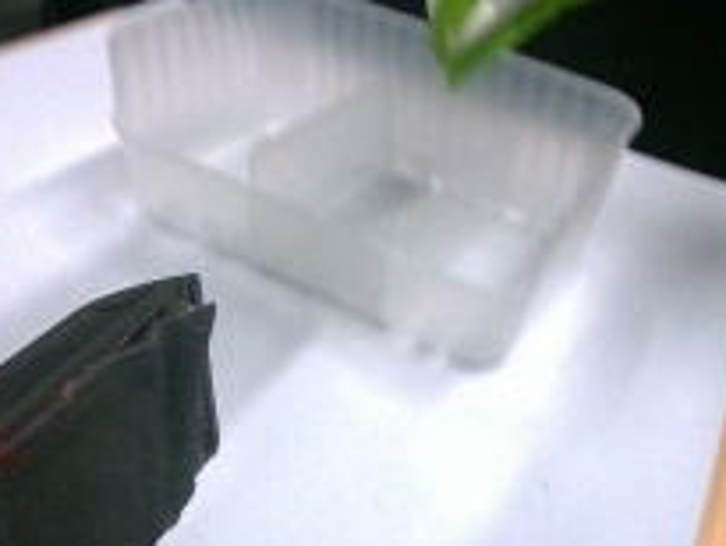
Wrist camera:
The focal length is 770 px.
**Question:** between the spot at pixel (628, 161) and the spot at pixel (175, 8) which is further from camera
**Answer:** spot at pixel (628, 161)

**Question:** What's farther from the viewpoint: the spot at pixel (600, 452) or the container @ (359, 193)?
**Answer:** container @ (359, 193)

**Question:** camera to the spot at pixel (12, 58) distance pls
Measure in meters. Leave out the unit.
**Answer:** 0.549

